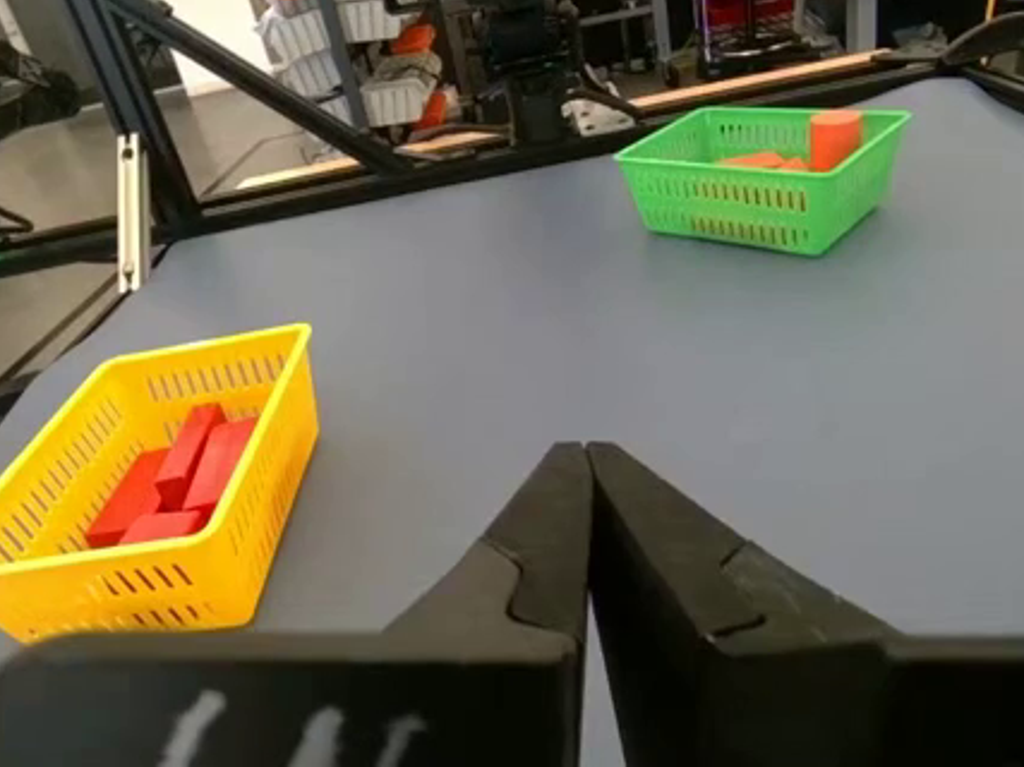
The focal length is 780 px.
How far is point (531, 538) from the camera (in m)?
0.074
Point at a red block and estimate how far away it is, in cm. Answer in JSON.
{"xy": [207, 418], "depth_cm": 36.5}
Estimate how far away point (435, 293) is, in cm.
50.9
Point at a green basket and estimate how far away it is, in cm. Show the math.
Pixel: (787, 212)
Edges: (626, 178), (888, 183)
Size in pixels = sqrt((888 - 626)^2 + (183 - 178)^2) = 262 px
Real size: about 15.8 cm
Depth = focal length * real size / size in pixels = 780 * 15.8 / 262 = 47.0 cm
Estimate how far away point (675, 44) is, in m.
3.902
